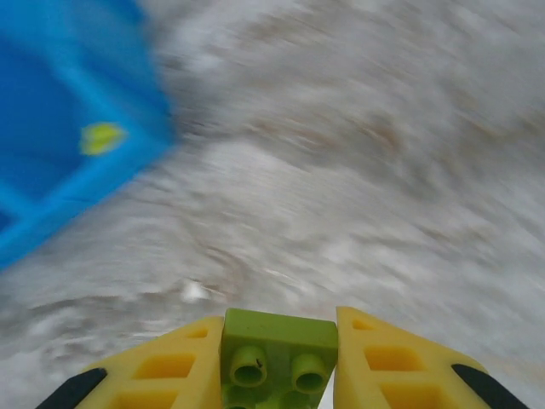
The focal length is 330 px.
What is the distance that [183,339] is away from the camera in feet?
0.247

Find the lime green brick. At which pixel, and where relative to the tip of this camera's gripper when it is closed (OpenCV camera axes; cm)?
[277, 349], offset (0.0, 0.0, -1.2)

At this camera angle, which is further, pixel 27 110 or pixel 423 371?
pixel 27 110

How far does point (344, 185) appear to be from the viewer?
0.787 ft

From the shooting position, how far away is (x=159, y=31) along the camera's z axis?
37.1 centimetres

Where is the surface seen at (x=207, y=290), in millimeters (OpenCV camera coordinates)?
(-56, 72, 279)

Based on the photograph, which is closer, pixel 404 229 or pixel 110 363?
pixel 110 363

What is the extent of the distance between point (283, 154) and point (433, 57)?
0.414ft

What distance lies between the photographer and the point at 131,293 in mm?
319

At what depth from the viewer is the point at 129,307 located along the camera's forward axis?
318 mm

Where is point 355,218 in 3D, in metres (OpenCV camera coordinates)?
(0.057, 0.010, 0.232)

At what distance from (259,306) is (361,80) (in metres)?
0.187

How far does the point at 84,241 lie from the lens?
367 mm

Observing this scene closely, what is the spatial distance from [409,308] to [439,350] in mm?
151

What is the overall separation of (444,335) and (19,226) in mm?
385

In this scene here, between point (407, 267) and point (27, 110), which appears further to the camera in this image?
point (27, 110)

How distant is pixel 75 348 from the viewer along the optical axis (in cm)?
34.4

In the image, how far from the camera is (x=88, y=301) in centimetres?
34.6
